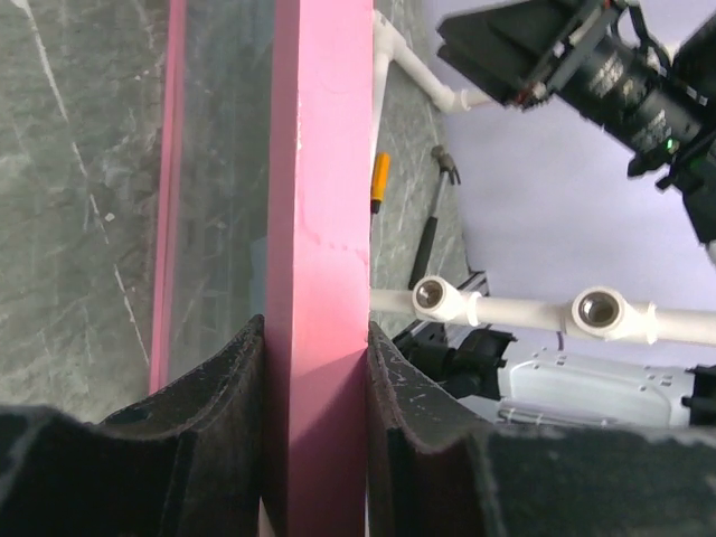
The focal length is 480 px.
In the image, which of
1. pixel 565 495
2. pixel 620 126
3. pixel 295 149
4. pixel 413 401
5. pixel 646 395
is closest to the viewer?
pixel 565 495

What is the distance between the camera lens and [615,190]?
2.401 feet

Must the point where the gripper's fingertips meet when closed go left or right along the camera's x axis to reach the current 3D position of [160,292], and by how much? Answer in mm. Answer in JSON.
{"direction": "left", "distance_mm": 159}

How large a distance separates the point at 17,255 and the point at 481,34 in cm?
36.8

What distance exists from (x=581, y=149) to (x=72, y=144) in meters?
0.680

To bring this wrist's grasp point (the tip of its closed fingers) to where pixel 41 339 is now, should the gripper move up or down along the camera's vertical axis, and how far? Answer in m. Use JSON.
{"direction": "down", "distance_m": 0.033}

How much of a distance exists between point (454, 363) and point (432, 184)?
11.74 inches

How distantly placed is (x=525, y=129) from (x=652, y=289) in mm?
314

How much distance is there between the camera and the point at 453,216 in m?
0.832

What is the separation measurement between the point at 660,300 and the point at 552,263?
6.51 inches

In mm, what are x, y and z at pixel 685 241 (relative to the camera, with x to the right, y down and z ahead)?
(468, -39, 703)

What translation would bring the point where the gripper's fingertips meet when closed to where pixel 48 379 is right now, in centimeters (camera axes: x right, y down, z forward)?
(-21.3, 6.2, 19.0)

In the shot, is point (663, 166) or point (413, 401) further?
point (663, 166)

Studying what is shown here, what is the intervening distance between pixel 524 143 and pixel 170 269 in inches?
23.71

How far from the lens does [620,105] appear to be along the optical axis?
37.7cm

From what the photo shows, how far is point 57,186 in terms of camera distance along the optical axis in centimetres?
34.8

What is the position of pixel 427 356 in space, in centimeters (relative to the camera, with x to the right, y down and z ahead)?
(9.6, 12.1, 67.2)

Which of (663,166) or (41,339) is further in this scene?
(663,166)

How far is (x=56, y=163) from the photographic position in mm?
347

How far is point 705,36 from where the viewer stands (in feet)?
1.143

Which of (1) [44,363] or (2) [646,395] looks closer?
(1) [44,363]

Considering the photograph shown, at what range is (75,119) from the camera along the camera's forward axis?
1.176 ft

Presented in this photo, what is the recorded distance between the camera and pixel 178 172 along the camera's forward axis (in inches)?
16.65

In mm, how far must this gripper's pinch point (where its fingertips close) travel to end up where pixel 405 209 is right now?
584

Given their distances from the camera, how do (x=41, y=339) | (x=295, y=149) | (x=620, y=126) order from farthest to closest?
(x=620, y=126), (x=41, y=339), (x=295, y=149)

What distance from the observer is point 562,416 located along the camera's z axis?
0.565 meters

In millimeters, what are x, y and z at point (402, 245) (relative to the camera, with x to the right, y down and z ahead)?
(64, -33, 708)
